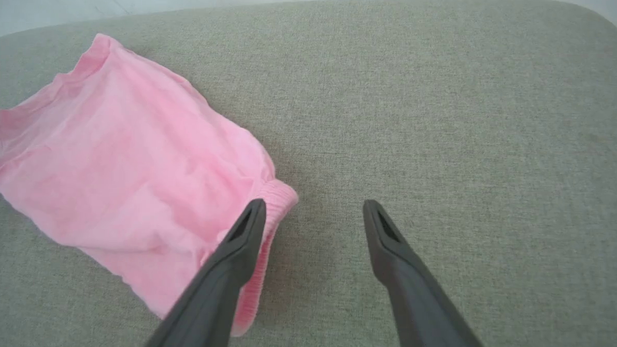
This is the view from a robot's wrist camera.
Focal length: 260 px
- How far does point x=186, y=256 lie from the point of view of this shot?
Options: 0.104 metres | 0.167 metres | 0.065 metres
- 0.167 metres
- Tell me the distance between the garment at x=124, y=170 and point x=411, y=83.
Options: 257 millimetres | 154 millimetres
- 257 millimetres
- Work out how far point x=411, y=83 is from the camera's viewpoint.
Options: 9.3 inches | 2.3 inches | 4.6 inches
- 9.3 inches
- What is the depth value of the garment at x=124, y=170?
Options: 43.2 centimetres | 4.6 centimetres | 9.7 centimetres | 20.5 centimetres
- 20.5 centimetres
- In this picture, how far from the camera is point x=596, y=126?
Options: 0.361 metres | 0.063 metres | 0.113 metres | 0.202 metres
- 0.202 metres
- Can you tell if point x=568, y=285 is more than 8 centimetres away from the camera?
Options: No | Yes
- Yes
